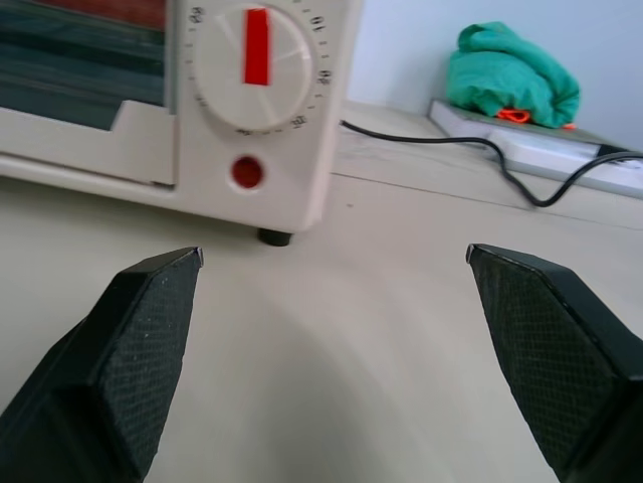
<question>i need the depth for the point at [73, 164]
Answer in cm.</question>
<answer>16.1 cm.</answer>
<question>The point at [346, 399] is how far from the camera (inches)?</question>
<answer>5.0 in.</answer>
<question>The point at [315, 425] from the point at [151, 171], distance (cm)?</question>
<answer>11.6 cm.</answer>
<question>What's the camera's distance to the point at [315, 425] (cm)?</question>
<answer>11.6 cm.</answer>
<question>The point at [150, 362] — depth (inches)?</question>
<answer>2.8 in.</answer>
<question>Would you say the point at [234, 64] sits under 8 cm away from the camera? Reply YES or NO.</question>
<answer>NO.</answer>
